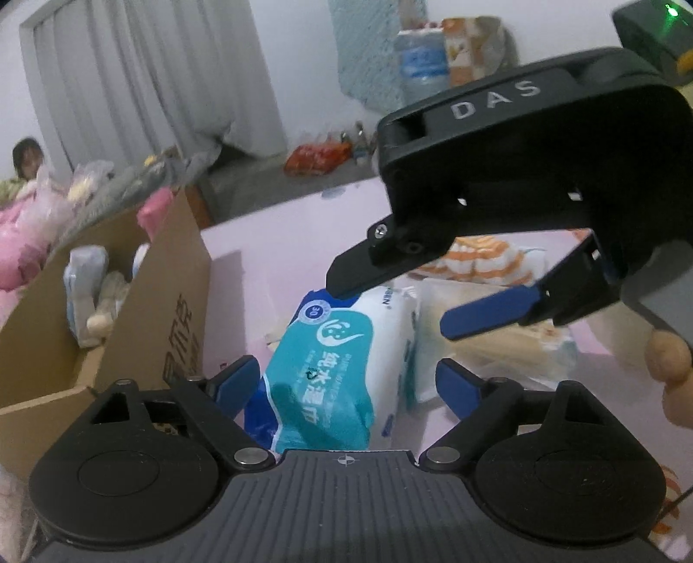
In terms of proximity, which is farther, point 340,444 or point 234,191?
point 234,191

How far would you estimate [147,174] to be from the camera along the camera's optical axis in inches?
31.93

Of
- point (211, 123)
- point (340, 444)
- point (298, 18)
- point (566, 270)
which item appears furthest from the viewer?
point (211, 123)

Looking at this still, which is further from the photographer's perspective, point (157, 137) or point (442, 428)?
point (157, 137)

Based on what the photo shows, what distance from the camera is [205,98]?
229.0cm

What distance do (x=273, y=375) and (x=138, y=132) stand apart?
3017 millimetres

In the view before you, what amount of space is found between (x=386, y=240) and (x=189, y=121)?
121.07 inches

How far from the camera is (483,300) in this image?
0.15m

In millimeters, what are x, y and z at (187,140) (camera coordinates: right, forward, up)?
(-1442, 2442, 1300)

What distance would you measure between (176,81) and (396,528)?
122.52 inches

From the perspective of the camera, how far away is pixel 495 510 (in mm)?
42

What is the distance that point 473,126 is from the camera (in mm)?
50

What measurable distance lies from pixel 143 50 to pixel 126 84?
1.102ft

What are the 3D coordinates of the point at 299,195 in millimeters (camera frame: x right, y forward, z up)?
(-277, 1771, 512)

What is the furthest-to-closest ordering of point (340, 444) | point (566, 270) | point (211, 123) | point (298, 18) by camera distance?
point (211, 123)
point (298, 18)
point (340, 444)
point (566, 270)

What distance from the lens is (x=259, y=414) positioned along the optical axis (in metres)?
0.16

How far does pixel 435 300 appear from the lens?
0.25m

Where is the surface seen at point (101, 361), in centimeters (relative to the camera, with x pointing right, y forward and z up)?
(-11.9, 12.0, -3.6)

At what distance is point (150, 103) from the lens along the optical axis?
2056 millimetres

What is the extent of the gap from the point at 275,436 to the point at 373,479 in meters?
0.12

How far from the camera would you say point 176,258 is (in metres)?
0.27

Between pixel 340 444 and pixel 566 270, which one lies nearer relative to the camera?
pixel 566 270

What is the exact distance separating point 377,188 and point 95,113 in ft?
9.90
